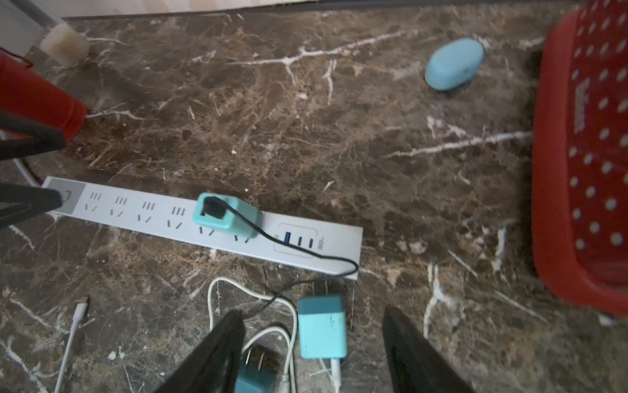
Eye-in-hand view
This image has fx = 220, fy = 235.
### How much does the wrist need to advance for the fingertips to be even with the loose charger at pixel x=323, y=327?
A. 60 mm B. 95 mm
A

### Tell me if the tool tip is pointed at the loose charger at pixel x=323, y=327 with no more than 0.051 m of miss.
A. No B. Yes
A

